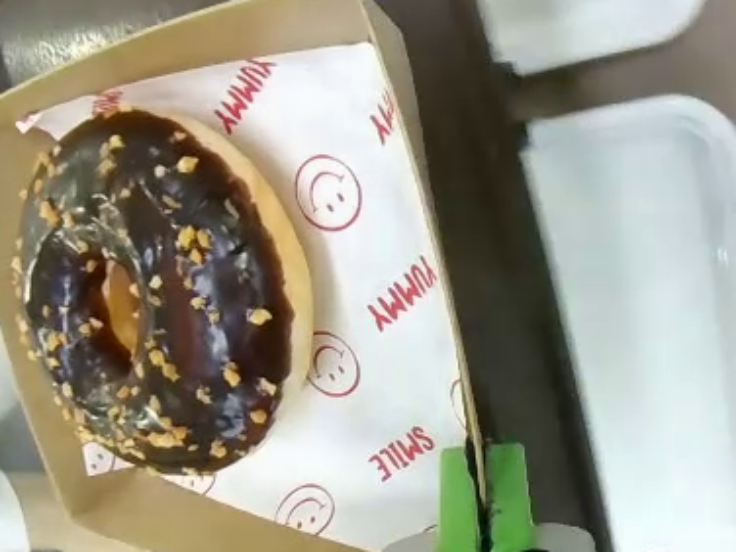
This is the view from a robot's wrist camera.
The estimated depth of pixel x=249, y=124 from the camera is 15.8 cm.
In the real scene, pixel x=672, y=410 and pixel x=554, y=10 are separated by 29.0 cm, point to point.
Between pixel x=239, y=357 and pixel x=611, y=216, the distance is 34.6 cm.
